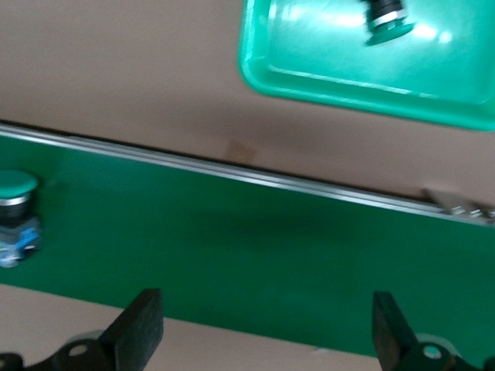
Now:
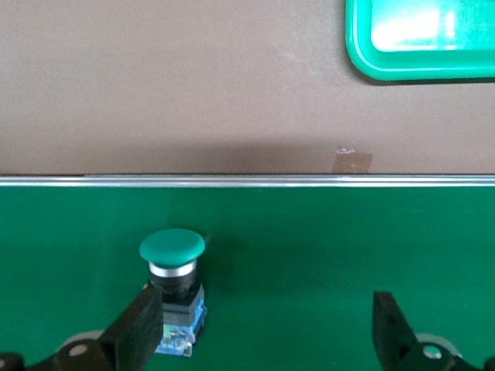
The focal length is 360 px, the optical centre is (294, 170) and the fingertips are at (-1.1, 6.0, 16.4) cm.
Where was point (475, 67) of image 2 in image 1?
[342, 97]
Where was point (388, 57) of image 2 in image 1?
[272, 76]
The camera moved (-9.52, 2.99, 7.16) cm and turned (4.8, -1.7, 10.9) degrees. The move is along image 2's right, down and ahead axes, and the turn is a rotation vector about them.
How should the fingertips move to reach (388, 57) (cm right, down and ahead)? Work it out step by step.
Same point in image 1: (272, 76)
Lens distortion: small
Corrected for the turn = (272, 76) rotated by (-4.8, 1.7, -10.9) degrees = (269, 112)
Parallax in x = 269 - 388 = -119 px
Pixels from centre = 269 - 294 = -25 px
Depth = (focal length * move right - pixels from centre * move ahead) / parallax = (360 * (-9.52) - (-25) * 7.16) / (-119) = (-3427.2 - (-179)) / (-119) = -3248.2 / (-119) = 27.3 cm
Right of the camera = (x - centre x) * depth / focal length = (388 - 294) * 27.3 / 360 = 7.1 cm
Down from the camera = (y - centre y) * depth / focal length = (57 - 170) * 27.3 / 360 = -8.6 cm
Offset = (right, down, depth) - fingertips = (7.1, -8.6, 27.3) - (-1.1, 6.0, 16.4) = (8.2, -14.6, 10.9) cm
Between the fingers? no
